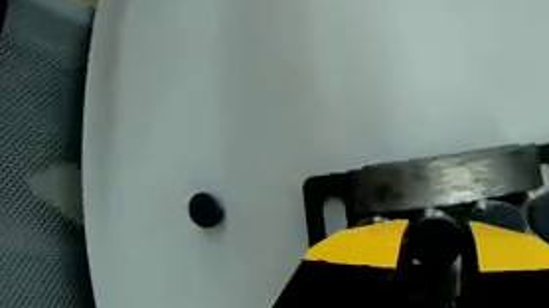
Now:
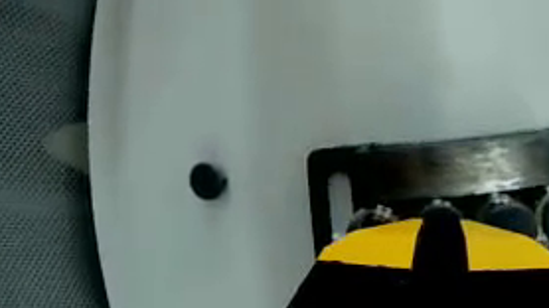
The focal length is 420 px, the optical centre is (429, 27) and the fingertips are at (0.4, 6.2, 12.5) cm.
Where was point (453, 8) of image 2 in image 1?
[431, 41]
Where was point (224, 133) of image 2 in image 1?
[211, 160]
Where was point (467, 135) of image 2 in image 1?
[452, 151]
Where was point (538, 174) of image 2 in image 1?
[520, 180]
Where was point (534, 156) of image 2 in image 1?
[516, 164]
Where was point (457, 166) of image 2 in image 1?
[445, 178]
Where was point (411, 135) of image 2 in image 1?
[400, 154]
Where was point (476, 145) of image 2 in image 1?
[462, 158]
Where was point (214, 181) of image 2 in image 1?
[213, 209]
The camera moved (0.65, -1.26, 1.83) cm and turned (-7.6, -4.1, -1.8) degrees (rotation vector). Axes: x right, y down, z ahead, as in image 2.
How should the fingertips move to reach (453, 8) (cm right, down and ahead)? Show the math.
In image 1: (431, 41)
Lens distortion: small
With the camera's turn undone = (431, 41) rotated by (7.6, 4.1, 1.8) degrees = (462, -14)
Disparity in y = -14 - 8 = -22 px
Pixels from centre = -14 - 27 = -41 px
Depth = (focal length * move down - pixels from centre * move ahead) / disparity = (420 * (-1.26) - (-41) * 1.83) / (-22) = (-529.2 - (-75.03)) / (-22) = -454.17 / (-22) = 20.6 cm
Right of the camera = (x - centre x) * depth / focal length = (453 - 429) * 20.6 / 420 = 1.2 cm
Down from the camera = (y - centre y) * depth / focal length = (8 - 27) * 20.6 / 420 = -0.9 cm
Offset = (right, down, depth) - fingertips = (1.2, -0.9, 20.6) - (0.4, 6.2, 12.5) = (0.8, -7.1, 8.1) cm
Would closing now pinch that exact spot? no
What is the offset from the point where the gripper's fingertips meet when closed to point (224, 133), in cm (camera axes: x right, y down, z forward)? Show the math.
In image 1: (211, 160)
Lens distortion: too large to triangulate
Estimated depth ~ 19.4 cm
Right of the camera ~ -10.6 cm
Down from the camera ~ 5.5 cm
Offset = (right, down, depth) - fingertips = (-10.6, 5.5, 19.4) - (0.4, 6.2, 12.5) = (-11.0, -0.7, 6.9) cm
Would closing now pinch that exact spot? no
